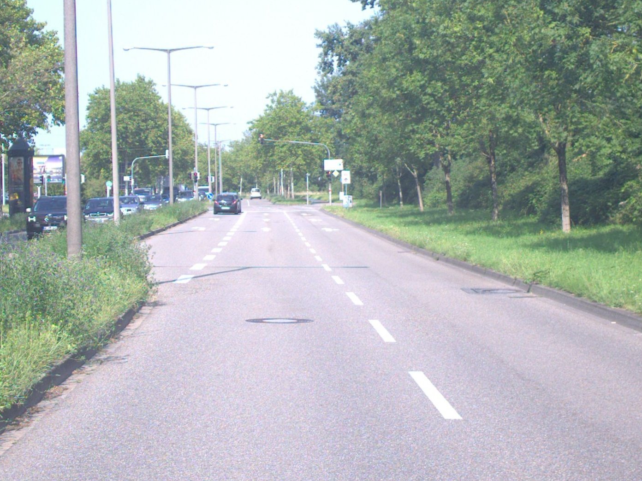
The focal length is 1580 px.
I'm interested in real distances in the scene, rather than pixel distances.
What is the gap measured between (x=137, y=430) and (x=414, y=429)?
1852 mm

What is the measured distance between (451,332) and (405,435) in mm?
8016

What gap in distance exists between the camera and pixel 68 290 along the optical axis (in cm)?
1408

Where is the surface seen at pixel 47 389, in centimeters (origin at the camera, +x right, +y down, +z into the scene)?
(-198, 107, 1142)

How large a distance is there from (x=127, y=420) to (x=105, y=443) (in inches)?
41.8

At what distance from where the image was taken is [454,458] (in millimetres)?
9350

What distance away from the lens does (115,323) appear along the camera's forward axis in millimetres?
15781

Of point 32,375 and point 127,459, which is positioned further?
point 32,375

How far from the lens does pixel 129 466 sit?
901 centimetres

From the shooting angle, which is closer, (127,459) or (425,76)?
(127,459)

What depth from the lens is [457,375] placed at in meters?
13.9

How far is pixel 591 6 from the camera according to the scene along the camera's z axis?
100ft

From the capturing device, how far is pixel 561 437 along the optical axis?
1040cm

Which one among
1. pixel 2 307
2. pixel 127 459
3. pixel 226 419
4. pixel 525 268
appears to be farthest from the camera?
pixel 525 268

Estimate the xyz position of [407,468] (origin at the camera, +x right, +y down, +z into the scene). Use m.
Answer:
(0.49, 1.29, 9.01)

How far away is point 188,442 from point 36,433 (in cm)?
115

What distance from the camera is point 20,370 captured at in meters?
11.0

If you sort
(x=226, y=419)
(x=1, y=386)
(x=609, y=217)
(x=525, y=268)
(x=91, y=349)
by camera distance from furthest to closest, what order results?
(x=609, y=217) > (x=525, y=268) > (x=91, y=349) > (x=226, y=419) > (x=1, y=386)

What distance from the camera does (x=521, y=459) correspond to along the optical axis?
949 cm

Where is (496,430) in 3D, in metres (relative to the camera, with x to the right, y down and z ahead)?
(1.18, 1.27, 10.63)

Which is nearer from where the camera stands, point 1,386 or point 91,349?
point 1,386

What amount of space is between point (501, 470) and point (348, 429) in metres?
1.80

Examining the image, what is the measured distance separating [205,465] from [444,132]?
52.1 meters
